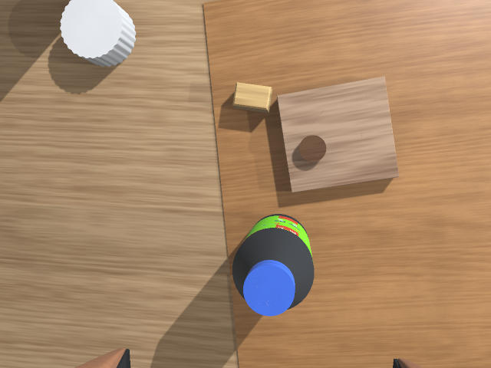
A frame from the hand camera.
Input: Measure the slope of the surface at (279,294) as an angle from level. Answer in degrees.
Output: 0
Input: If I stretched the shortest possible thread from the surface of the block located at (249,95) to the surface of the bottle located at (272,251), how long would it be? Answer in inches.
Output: 3.6
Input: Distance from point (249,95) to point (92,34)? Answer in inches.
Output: 5.9
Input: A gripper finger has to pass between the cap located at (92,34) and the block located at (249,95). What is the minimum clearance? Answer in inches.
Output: 4.3
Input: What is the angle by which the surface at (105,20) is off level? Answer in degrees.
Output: 0
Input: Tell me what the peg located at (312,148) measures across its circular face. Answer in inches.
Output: 0.9
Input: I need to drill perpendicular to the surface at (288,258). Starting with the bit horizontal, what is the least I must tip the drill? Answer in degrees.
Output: 29
